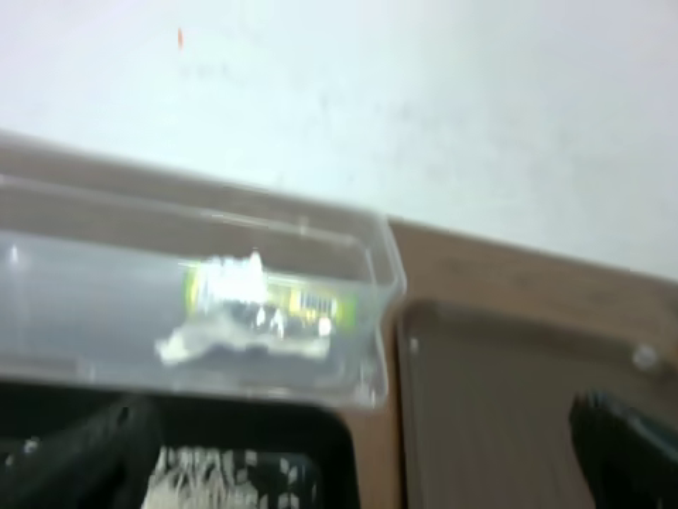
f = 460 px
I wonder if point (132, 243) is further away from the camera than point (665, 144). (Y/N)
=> N.
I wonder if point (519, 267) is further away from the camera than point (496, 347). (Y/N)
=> Y.
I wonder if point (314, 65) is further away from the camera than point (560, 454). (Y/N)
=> Y.
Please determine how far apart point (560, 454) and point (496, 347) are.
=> Approx. 4.6 inches.
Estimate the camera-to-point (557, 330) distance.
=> Approx. 18.2 inches.
